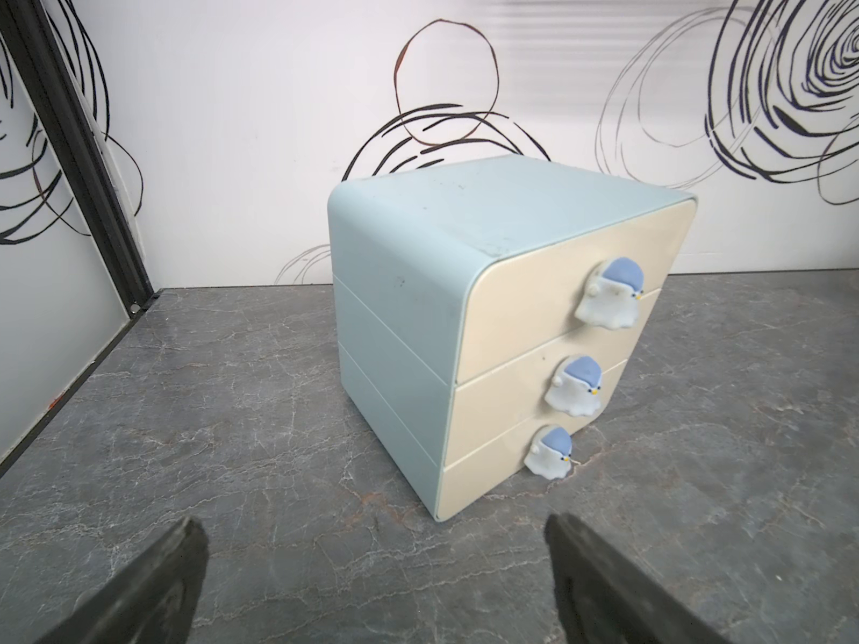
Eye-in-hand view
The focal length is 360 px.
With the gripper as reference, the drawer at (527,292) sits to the right.
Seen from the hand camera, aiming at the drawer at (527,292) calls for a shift up.
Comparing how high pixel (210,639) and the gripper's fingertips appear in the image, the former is lower.
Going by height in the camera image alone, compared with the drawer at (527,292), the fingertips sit lower.
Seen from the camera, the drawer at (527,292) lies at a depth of 15 cm.
